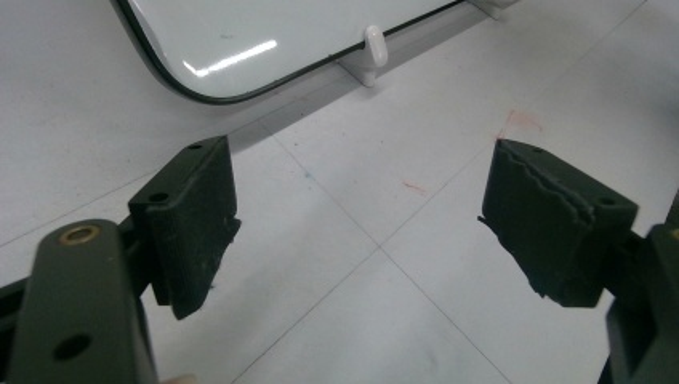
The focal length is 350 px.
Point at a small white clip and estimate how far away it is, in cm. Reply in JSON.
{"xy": [364, 60], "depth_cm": 20.3}
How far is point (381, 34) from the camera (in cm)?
19.8
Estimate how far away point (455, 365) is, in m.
0.140
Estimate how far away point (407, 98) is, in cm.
22.2
